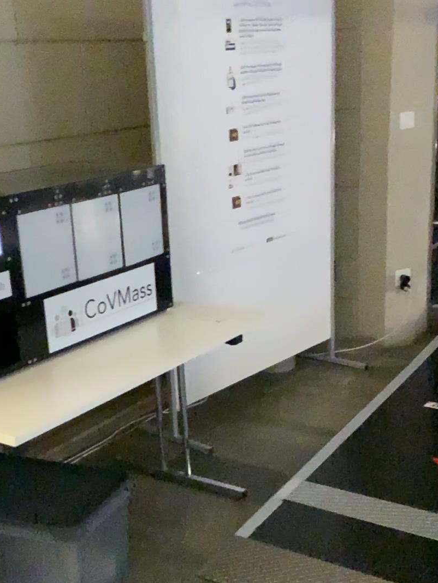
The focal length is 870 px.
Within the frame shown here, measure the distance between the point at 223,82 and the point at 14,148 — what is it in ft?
2.97

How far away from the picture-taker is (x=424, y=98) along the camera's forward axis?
4591 millimetres

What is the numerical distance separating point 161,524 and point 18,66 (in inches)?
75.4

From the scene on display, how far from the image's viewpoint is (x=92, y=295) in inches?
109

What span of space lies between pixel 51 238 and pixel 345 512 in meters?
1.38

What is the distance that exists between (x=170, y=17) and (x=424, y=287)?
224 cm

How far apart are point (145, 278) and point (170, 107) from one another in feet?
2.73

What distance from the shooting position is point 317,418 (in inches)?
153

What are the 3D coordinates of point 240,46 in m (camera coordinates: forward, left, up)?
(3.72, -0.09, 1.03)

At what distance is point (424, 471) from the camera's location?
3.23 meters

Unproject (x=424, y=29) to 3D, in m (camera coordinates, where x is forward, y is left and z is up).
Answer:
(4.49, -1.03, 1.31)

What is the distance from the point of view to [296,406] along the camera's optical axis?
159 inches

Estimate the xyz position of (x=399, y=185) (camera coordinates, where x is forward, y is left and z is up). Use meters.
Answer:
(4.61, -0.94, 0.55)

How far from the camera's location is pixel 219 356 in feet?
12.8

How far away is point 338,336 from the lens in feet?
15.6

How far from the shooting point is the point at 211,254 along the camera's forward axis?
3751 millimetres

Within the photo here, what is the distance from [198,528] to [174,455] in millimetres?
558

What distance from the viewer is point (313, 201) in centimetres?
427
